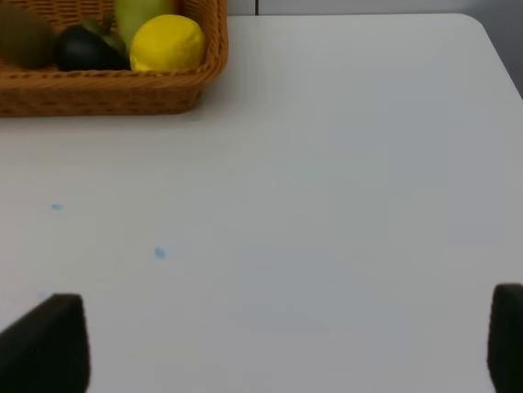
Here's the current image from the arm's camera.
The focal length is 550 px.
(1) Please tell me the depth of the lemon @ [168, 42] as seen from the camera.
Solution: About 50.7 centimeters.
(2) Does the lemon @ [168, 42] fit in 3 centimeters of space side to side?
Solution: No.
